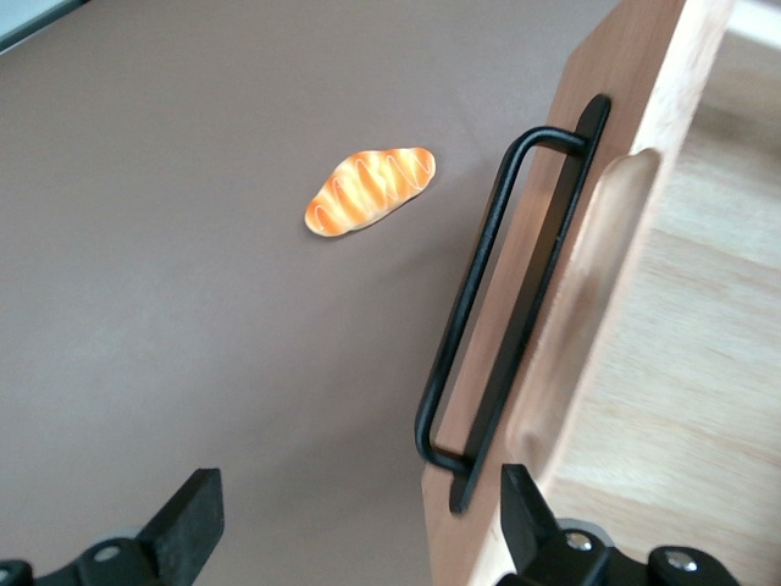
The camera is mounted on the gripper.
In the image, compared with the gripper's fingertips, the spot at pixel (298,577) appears lower.
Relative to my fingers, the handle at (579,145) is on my right.
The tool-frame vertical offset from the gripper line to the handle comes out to 108 mm up.
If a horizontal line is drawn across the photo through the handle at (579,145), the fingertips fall below it.
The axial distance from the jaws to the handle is 41 mm.
